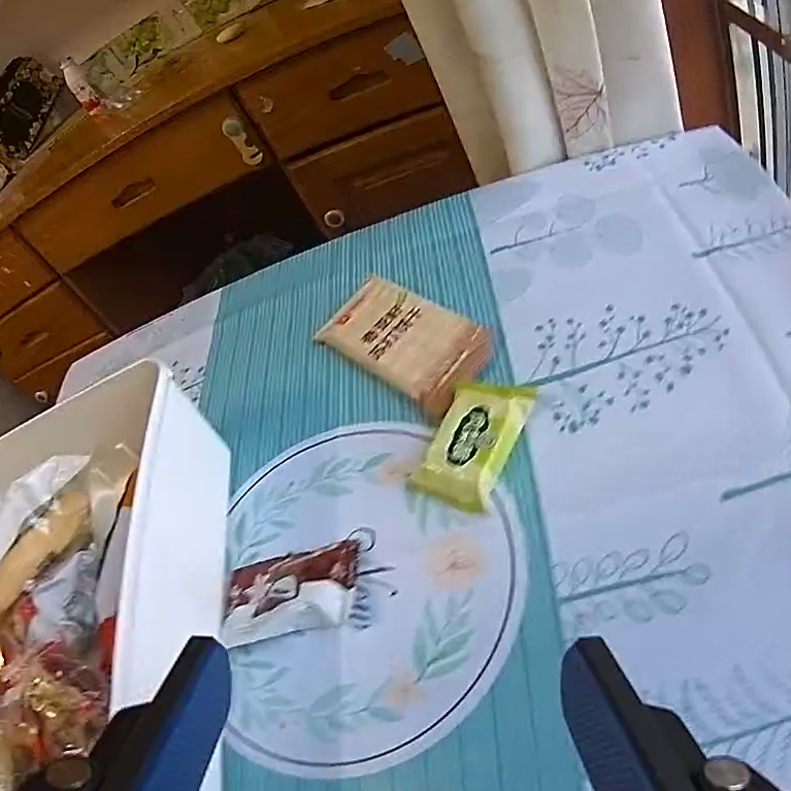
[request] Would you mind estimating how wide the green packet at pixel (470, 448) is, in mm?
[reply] Roughly 40 mm.
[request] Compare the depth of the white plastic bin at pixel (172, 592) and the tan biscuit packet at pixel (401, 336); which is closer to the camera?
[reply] The white plastic bin.
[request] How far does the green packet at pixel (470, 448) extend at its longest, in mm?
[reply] Roughly 69 mm.
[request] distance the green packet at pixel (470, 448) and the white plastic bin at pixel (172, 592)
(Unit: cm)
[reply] Roughly 16.8 cm.
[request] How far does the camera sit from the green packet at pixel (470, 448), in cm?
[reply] Roughly 32.0 cm.
